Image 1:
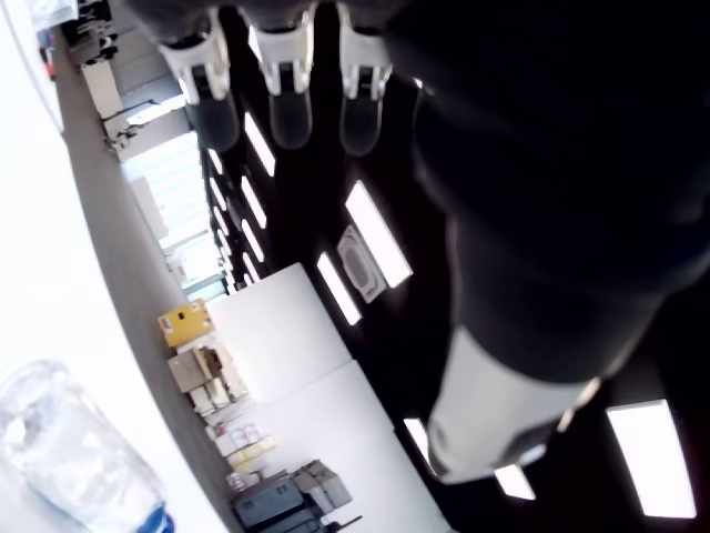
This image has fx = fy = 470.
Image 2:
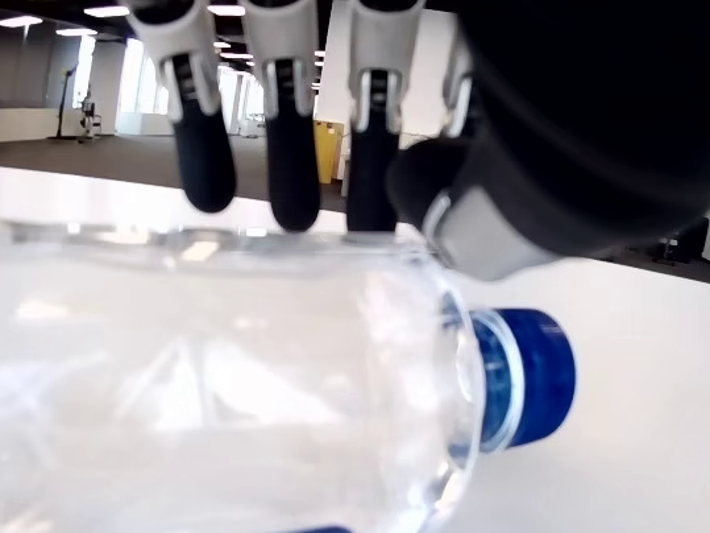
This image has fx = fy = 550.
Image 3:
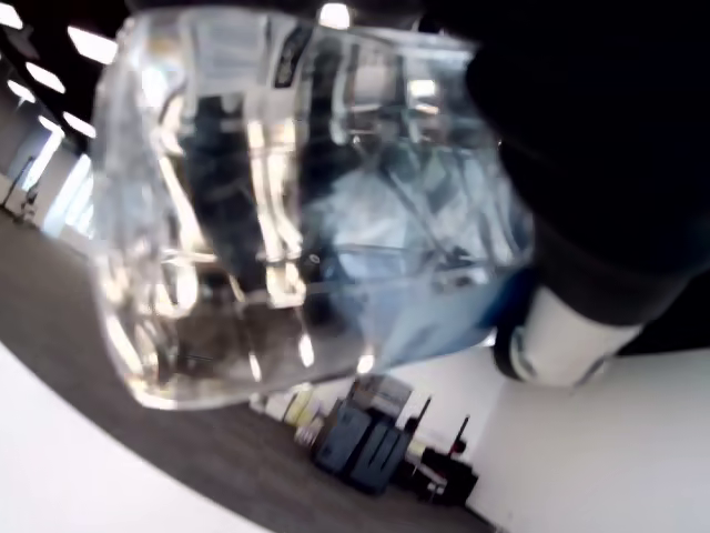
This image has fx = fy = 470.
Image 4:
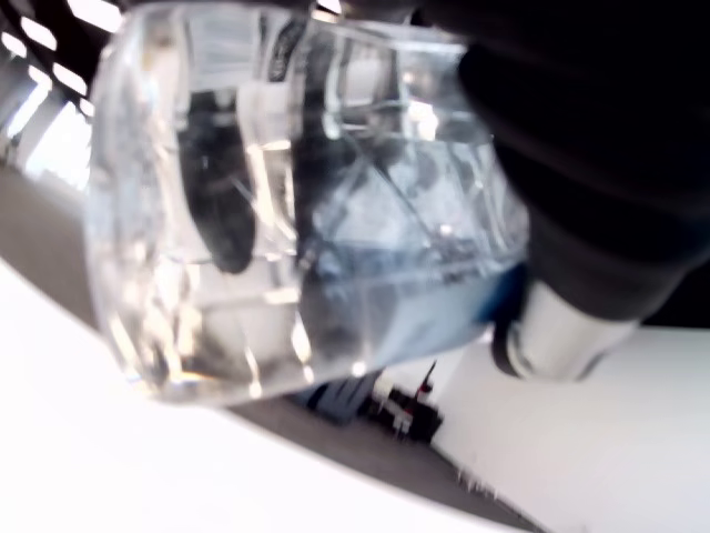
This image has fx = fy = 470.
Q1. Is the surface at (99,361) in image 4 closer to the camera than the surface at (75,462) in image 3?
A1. no

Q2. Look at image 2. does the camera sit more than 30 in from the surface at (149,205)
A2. no

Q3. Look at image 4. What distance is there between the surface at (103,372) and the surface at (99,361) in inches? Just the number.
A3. 1.1

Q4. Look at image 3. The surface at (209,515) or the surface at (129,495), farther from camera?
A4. surface at (209,515)

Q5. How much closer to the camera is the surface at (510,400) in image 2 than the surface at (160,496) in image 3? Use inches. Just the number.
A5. 13.5

